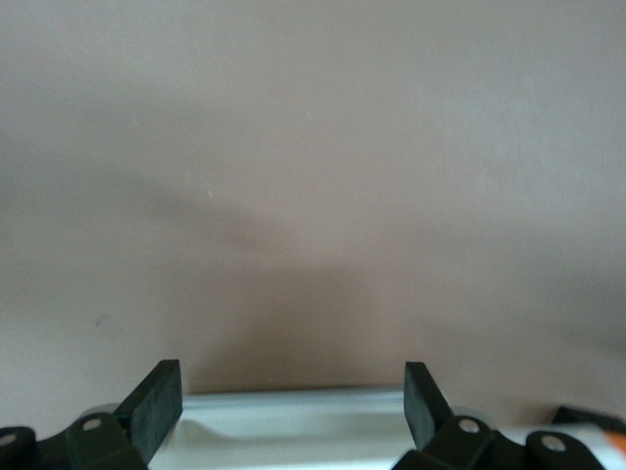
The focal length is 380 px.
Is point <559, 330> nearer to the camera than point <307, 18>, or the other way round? Point <307, 18>
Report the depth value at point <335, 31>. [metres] 0.295 m
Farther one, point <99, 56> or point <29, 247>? Point <29, 247>
